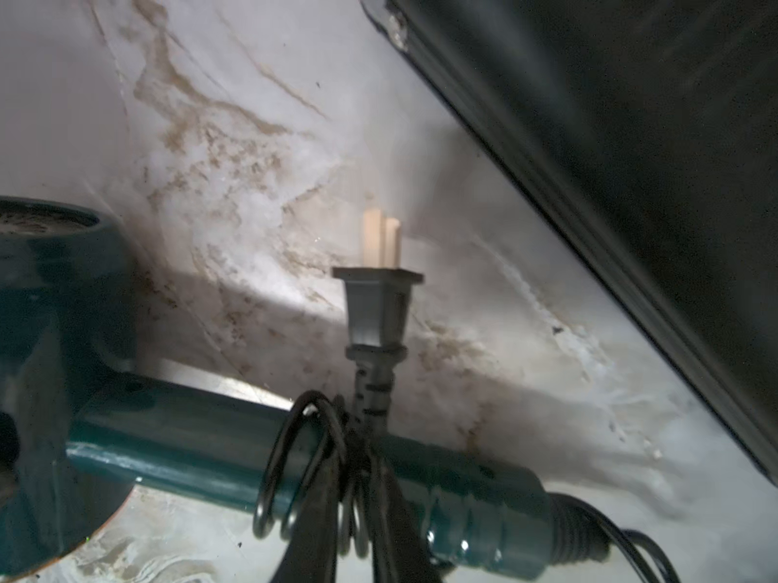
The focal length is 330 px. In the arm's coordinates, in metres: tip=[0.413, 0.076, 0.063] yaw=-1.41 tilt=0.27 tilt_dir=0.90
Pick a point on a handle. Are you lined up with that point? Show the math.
Handle: pixel (200, 444)
Going straight down, the gripper lands at: (358, 475)
Error right in the picture ≈ -0.054 m
Error up in the picture ≈ 0.000 m
Picture right, in the arm's axes = (cos(yaw), sin(yaw)) = (cos(-1.41), sin(-1.41)) = (0.160, -0.987)
Picture up, in the arm's axes = (-sin(yaw), cos(yaw)) = (0.987, 0.160)
Move = error right * picture right + error up * picture up = -0.054 * (0.160, -0.987) + 0.000 * (0.987, 0.160) = (-0.009, 0.053) m
New position = tip + move = (0.413, 0.076) + (-0.009, 0.053) = (0.404, 0.129) m
Length of the move = sqrt((-0.009)^2 + 0.053^2) = 0.054 m
Lined up (within 0.02 m)? 0.054 >= 0.02, so no
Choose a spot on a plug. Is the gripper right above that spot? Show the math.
Plug: pixel (376, 307)
Going straight down, the gripper lands at: (358, 475)
Error right in the picture ≈ 0.002 m
Error up in the picture ≈ 0.046 m
Picture right, in the arm's axes = (cos(yaw), sin(yaw)) = (cos(-1.41), sin(-1.41)) = (0.160, -0.987)
Picture up, in the arm's axes = (-sin(yaw), cos(yaw)) = (0.987, 0.160)
Move = error right * picture right + error up * picture up = 0.002 * (0.160, -0.987) + 0.046 * (0.987, 0.160) = (0.046, 0.005) m
New position = tip + move = (0.413, 0.076) + (0.046, 0.005) = (0.459, 0.081) m
Length of the move = sqrt(0.046^2 + 0.005^2) = 0.046 m
Lined up (within 0.02 m)? 0.046 >= 0.02, so no
